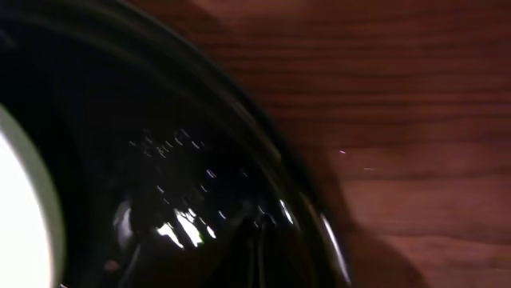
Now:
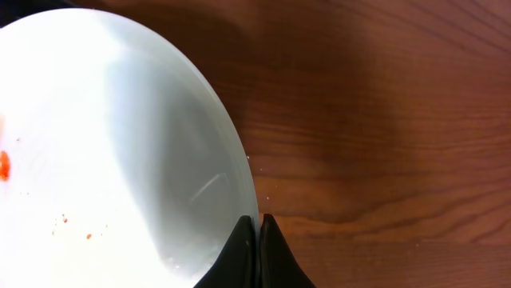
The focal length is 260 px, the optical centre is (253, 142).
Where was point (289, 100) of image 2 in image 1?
[411, 47]
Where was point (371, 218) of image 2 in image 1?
out of view
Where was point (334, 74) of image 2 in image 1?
out of view
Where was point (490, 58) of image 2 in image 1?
out of view
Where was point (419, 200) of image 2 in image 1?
out of view
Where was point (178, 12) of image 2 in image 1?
out of view
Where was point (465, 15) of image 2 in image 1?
out of view
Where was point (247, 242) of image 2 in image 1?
on the gripper
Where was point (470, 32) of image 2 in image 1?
out of view
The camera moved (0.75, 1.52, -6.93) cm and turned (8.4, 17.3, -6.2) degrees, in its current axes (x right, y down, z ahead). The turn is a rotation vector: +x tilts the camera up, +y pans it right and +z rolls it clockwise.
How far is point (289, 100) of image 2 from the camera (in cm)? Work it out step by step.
Same point in image 1: (411, 47)
Lens distortion: small
Without the rotation = (411, 47) rotated by (-8.4, -17.3, 6.2) degrees = (320, 108)
Shift in x = 320 − 289 = 31 px
Pixels from centre = 320 − 253 = 67 px
Depth = (focal length × move right − pixels from centre × move ahead) / shift = (260 × 0.75 − 67 × (-6.93)) / 31 = (195 − (-464.31)) / 31 = 659.31 / 31 = 21.3 cm
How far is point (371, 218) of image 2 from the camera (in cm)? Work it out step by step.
Same point in image 1: out of view, so can't triangulate
Estimated depth ≈ 23.4 cm
